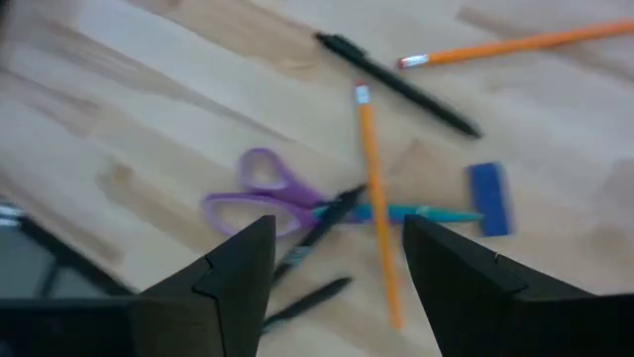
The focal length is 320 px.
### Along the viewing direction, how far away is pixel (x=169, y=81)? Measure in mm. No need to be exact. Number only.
288

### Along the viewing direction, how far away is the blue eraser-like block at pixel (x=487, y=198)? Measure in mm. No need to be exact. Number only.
219

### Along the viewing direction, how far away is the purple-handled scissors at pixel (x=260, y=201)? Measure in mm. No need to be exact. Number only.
265

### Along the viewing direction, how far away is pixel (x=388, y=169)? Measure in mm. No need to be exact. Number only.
241

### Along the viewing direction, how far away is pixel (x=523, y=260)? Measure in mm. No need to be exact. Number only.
219

